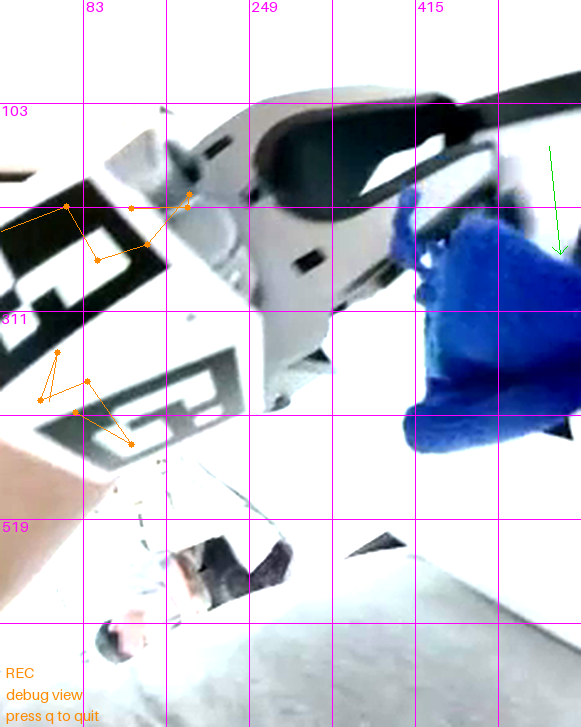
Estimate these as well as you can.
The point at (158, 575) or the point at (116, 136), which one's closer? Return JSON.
{"value": "point at (116, 136)"}
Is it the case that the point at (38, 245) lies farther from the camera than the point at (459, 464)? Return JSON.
{"value": false}
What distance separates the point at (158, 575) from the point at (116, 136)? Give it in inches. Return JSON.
{"value_in": 74.4}
